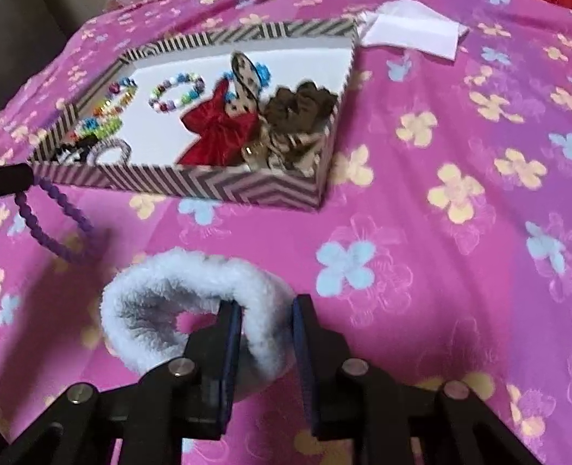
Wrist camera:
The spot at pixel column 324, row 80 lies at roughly 29.6cm from the camera.
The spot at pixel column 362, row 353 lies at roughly 16.2cm from the camera.
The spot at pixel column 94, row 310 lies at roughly 20.8cm from the camera.
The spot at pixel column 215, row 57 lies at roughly 37.2cm from the camera.
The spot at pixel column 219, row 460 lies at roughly 14.3cm from the camera.
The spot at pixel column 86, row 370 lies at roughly 18.2cm from the camera.
